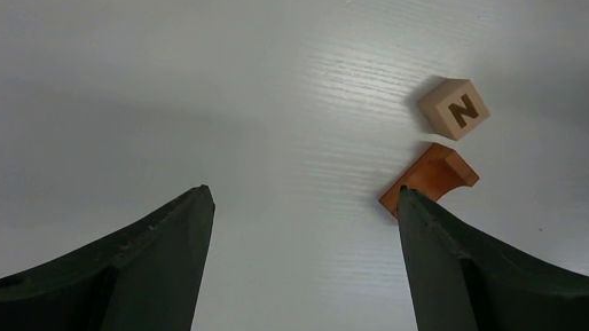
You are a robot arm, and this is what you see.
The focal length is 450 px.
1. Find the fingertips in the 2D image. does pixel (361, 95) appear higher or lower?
Higher
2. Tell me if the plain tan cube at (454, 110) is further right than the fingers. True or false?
True
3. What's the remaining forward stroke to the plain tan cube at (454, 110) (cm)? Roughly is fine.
~12 cm
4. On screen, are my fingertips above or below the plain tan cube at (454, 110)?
Below
